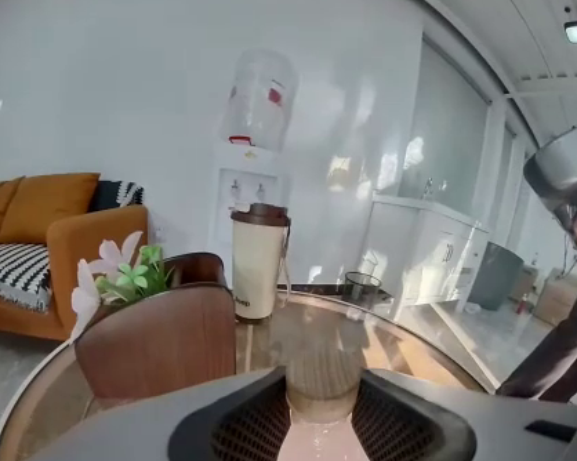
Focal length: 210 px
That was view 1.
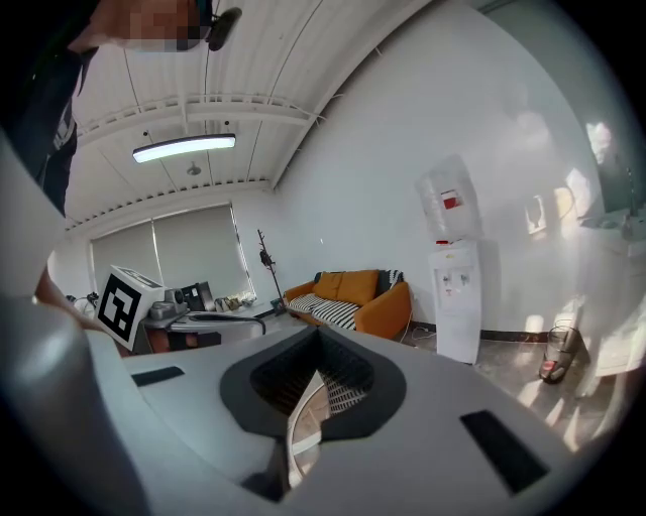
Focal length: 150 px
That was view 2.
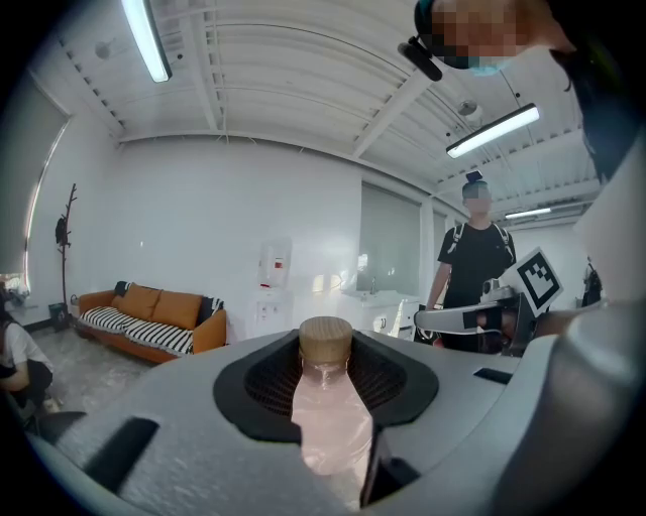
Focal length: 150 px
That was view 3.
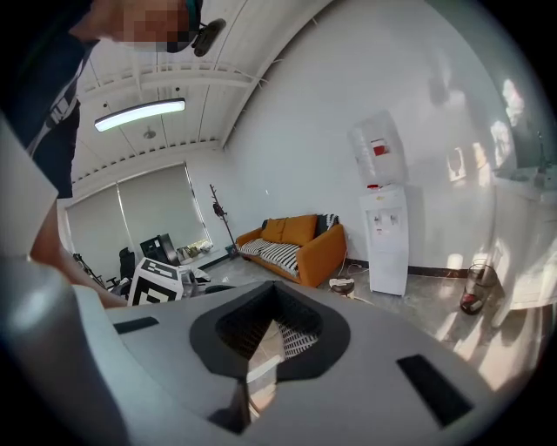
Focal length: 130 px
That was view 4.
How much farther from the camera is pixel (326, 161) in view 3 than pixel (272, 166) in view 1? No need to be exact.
44 inches
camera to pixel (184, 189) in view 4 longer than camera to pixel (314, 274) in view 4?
Yes
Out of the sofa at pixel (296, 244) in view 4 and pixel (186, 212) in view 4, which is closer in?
The sofa at pixel (296, 244) in view 4
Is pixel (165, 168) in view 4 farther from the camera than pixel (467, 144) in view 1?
Yes
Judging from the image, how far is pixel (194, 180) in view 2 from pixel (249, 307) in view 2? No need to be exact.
About 106 inches
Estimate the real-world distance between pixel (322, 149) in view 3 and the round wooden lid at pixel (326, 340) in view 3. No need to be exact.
About 91 inches
